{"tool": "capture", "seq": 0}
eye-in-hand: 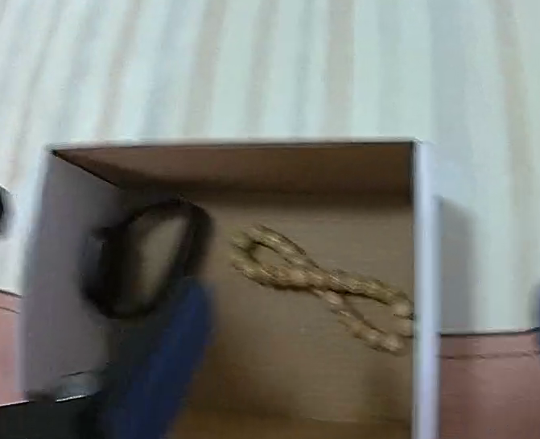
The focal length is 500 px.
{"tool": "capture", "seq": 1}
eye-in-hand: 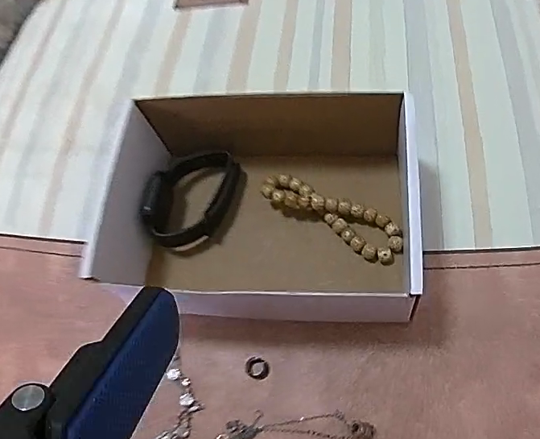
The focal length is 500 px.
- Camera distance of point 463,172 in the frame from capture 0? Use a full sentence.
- Point 463,172 in the frame from capture 0 lies at roughly 23.3 cm from the camera.
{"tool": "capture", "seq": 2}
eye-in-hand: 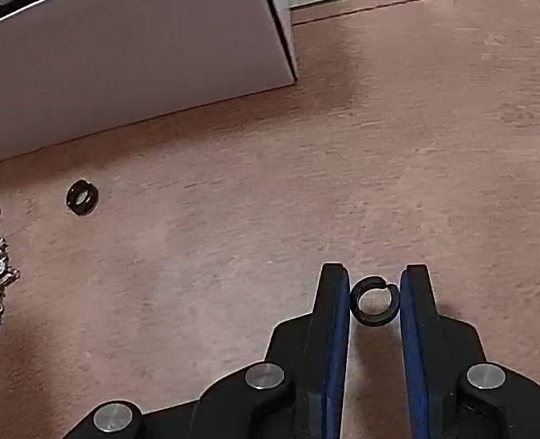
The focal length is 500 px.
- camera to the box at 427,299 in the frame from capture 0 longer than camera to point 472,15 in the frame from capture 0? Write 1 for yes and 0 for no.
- 0
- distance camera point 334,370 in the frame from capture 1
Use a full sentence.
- Point 334,370 in the frame from capture 1 appears at a camera distance of 28.6 cm.
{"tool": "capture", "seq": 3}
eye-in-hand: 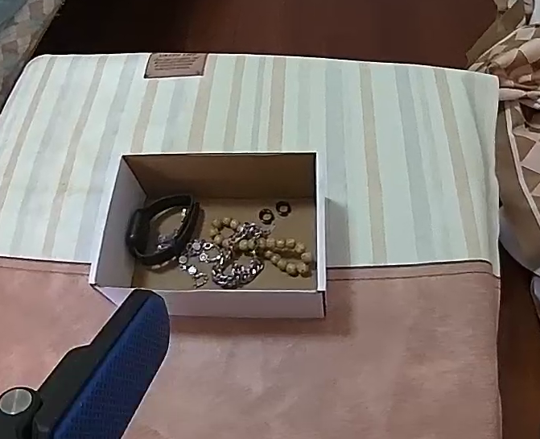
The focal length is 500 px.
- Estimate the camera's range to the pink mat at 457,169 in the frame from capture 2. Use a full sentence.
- Relative to the camera, the pink mat at 457,169 in the frame from capture 2 sits at a depth of 15.2 cm.
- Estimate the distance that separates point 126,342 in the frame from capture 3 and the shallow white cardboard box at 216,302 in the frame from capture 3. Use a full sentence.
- The real-world distance between point 126,342 in the frame from capture 3 and the shallow white cardboard box at 216,302 in the frame from capture 3 is approximately 28.1 cm.
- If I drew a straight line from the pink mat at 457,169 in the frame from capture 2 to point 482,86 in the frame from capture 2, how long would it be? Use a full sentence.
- The distance separating the pink mat at 457,169 in the frame from capture 2 and point 482,86 in the frame from capture 2 is roughly 3.6 cm.
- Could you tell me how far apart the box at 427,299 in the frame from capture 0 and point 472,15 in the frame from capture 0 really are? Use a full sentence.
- As the crow flies, the box at 427,299 in the frame from capture 0 to point 472,15 in the frame from capture 0 is 17.8 cm.
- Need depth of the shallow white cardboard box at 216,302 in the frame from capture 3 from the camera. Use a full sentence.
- The shallow white cardboard box at 216,302 in the frame from capture 3 has a depth from the camera of 37.8 cm.
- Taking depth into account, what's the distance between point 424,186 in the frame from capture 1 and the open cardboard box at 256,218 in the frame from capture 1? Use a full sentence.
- A string stretched from point 424,186 in the frame from capture 1 to the open cardboard box at 256,218 in the frame from capture 1 would measure 11.4 cm.
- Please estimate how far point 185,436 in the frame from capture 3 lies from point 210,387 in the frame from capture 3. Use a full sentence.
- The distance separating point 185,436 in the frame from capture 3 and point 210,387 in the frame from capture 3 is roughly 4.8 cm.
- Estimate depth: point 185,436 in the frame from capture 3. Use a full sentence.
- The depth of point 185,436 in the frame from capture 3 is 37.4 cm.
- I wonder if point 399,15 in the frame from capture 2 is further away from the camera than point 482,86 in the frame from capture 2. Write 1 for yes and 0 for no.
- 1
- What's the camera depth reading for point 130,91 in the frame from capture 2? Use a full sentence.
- From the lens, point 130,91 in the frame from capture 2 is about 18.1 cm away.
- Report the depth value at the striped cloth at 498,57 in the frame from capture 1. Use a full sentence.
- Looking through the camera, the striped cloth at 498,57 in the frame from capture 1 is about 34.6 cm away.
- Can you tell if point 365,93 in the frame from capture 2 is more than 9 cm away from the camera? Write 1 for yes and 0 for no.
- 1
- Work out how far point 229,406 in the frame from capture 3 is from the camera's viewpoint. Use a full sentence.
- The depth of point 229,406 in the frame from capture 3 is 38.3 cm.
